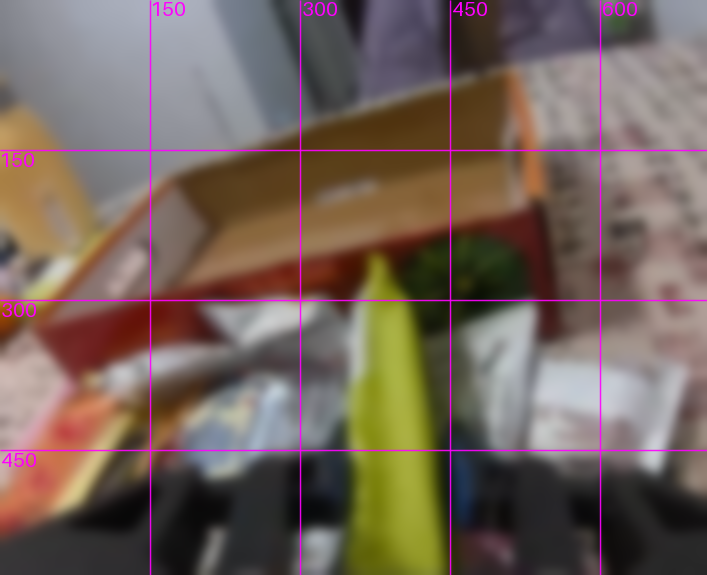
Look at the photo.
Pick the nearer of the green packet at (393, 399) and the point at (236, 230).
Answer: green packet at (393, 399)
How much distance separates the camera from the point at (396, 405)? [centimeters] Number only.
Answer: 12.5
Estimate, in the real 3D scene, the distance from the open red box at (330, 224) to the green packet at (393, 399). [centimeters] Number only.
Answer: 29.7
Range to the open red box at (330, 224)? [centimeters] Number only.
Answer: 41.2
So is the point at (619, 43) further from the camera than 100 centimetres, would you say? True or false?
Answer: true
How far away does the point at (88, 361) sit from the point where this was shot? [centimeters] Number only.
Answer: 30.6
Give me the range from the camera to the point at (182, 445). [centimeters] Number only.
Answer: 16.9
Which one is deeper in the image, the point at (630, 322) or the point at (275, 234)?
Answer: point at (275, 234)
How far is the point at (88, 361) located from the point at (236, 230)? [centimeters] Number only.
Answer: 21.1
